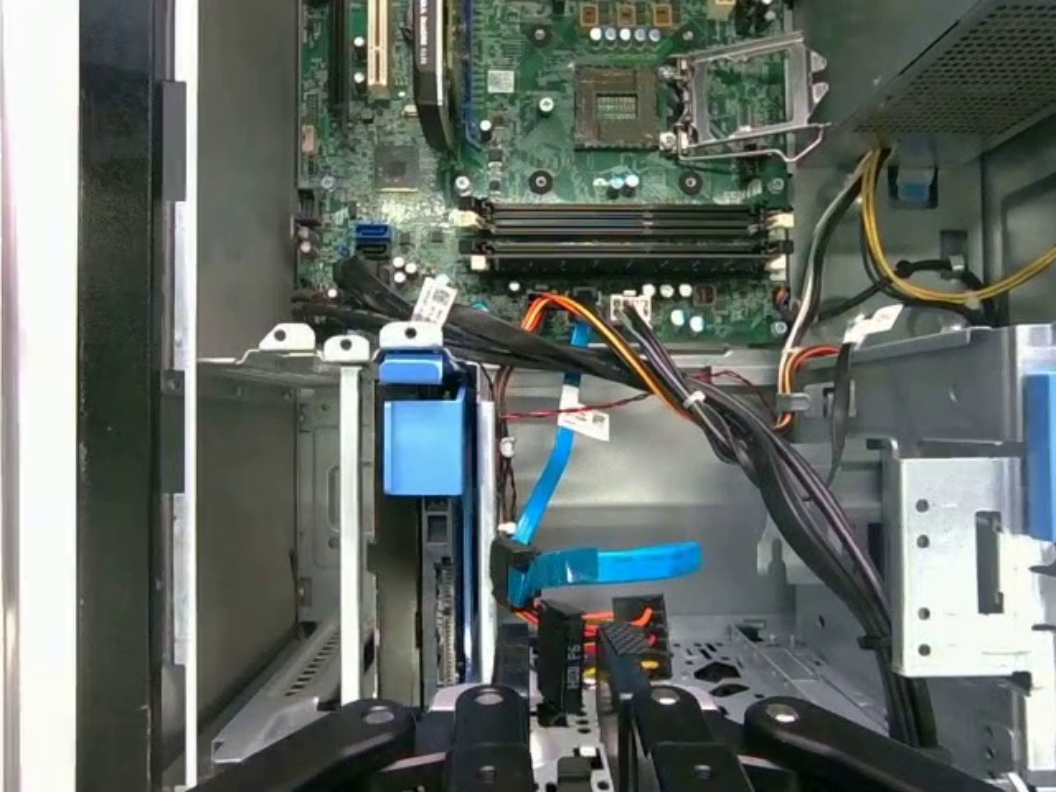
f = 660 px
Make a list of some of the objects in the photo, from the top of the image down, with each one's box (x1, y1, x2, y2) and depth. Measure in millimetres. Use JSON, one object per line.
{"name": "green motherboard", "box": [297, 0, 789, 345], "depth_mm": 325}
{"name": "silver metal bracket", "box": [673, 31, 828, 163], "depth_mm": 318}
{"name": "yellow cable", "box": [863, 152, 1056, 305], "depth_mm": 309}
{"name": "blue plastic latch", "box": [894, 165, 936, 208], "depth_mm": 336}
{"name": "black RAM slot", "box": [474, 201, 762, 219], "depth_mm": 308}
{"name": "black RAM slot", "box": [482, 221, 754, 241], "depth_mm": 312}
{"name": "black RAM slot", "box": [485, 246, 769, 277], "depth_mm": 302}
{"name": "black cable bundle", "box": [295, 257, 635, 384], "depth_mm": 273}
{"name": "black cable bundle", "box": [624, 312, 937, 747], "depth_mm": 222}
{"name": "silver metal bracket", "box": [380, 322, 444, 350], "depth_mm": 180}
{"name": "silver metal bracket", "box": [257, 323, 315, 353], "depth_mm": 180}
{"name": "silver metal bracket", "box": [322, 335, 371, 365], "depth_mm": 181}
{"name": "blue plastic latch", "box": [380, 351, 444, 384], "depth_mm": 177}
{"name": "blue plastic latch", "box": [1023, 371, 1056, 541], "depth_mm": 174}
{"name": "blue plastic latch", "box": [383, 389, 467, 497], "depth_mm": 180}
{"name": "silver metal bracket", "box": [884, 457, 1056, 780], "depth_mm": 180}

